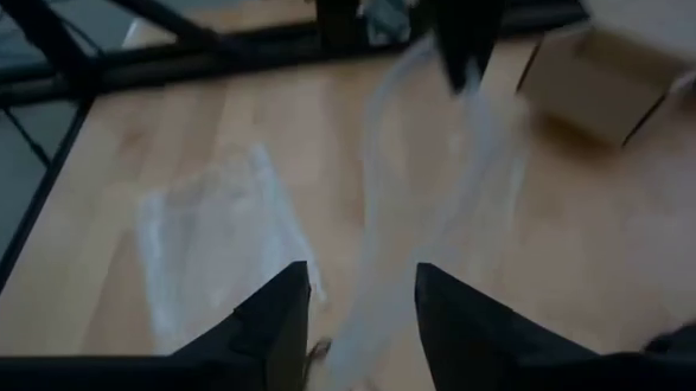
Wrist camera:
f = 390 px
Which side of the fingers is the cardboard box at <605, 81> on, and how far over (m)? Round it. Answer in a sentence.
The left-right offset of the cardboard box at <605, 81> with respect to the end effector is 0.22 m to the right.
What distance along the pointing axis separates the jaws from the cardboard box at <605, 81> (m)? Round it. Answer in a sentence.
The fingertips would come level with the cardboard box at <605, 81> after a forward move of 0.23 m.
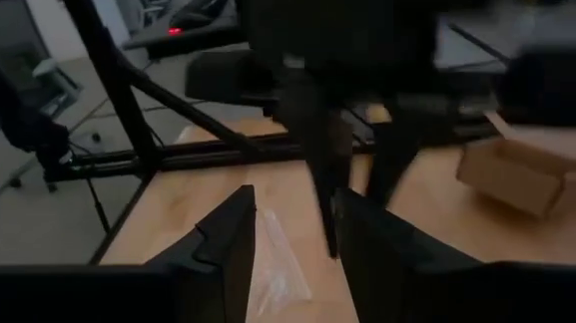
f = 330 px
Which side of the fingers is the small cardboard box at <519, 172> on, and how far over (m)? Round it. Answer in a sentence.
The left-right offset of the small cardboard box at <519, 172> with respect to the end effector is 0.29 m to the right.
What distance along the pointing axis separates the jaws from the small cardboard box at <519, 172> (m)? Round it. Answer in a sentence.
The fingertips would come level with the small cardboard box at <519, 172> after a forward move of 0.24 m.
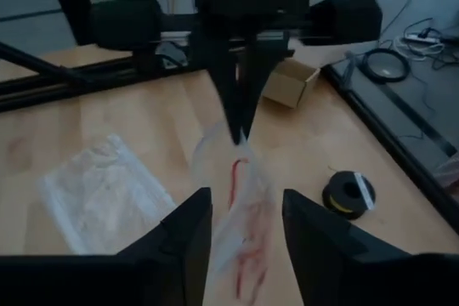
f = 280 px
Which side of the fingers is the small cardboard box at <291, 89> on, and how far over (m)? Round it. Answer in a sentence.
The left-right offset of the small cardboard box at <291, 89> with respect to the end effector is 0.12 m to the right.
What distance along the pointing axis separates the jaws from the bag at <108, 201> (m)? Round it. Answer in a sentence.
The fingertips would come level with the bag at <108, 201> after a forward move of 0.28 m.
